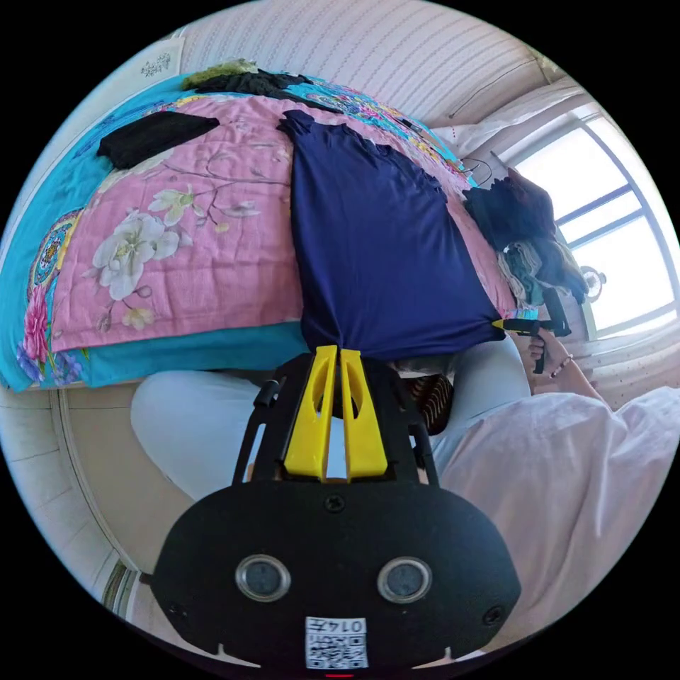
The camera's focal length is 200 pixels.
1. Estimate the extra distance from the camera to the spot at (245, 299) compared with the spot at (301, 426).
about 13.6 cm
2. Tell me which of the spot at (257, 307) and the spot at (468, 204) is more distant from the lens.
the spot at (468, 204)
3. Which is farther from the spot the photo was taken from, the spot at (273, 418) or the spot at (440, 276)?
the spot at (440, 276)
4. Tell me the distance between the spot at (273, 418) and the spot at (301, 426).
about 1.2 cm
5. camera to the spot at (210, 361) distance pls
about 22.4 cm
